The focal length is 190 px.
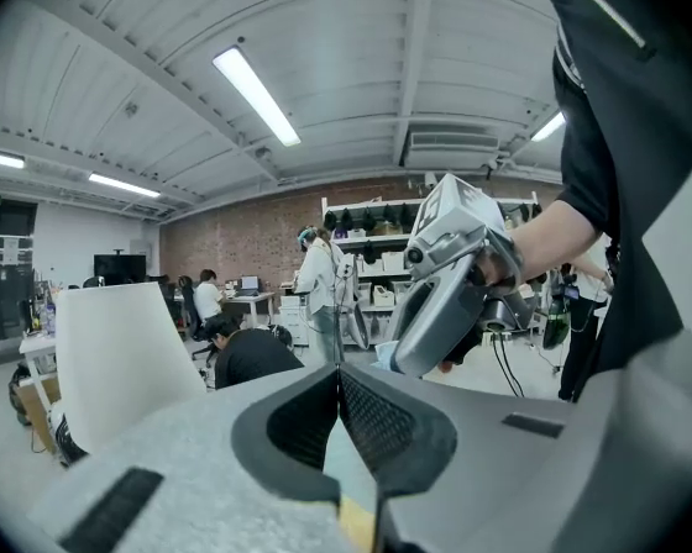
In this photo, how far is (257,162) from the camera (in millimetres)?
2327

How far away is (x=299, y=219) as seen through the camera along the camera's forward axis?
10.049 ft

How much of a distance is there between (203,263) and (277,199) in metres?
2.160

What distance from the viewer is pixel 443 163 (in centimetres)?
241.6

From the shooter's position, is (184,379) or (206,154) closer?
(184,379)

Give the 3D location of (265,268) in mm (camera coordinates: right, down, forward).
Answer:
(-1454, -142, 3176)

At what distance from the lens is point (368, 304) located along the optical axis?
7.577 ft

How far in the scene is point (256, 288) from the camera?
9.425ft

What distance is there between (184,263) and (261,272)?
2.227 meters

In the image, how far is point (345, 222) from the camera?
2320 mm

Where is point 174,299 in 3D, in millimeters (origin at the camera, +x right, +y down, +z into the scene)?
(-2981, 418, 2535)

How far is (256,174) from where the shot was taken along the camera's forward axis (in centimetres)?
296.8

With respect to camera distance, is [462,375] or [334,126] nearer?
[462,375]

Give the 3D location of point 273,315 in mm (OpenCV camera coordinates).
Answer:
(-1252, 683, 3075)

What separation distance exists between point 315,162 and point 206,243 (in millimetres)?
2807

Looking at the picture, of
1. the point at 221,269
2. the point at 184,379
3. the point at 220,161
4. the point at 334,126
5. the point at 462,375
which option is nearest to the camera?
the point at 184,379

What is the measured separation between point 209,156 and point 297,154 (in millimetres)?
1389

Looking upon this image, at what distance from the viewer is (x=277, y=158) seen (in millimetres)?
2605

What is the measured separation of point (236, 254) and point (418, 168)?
3.566 m

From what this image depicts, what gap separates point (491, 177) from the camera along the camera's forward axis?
2.472 m

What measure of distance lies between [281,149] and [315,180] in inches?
29.92

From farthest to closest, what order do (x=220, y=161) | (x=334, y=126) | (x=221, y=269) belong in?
1. (x=221, y=269)
2. (x=220, y=161)
3. (x=334, y=126)
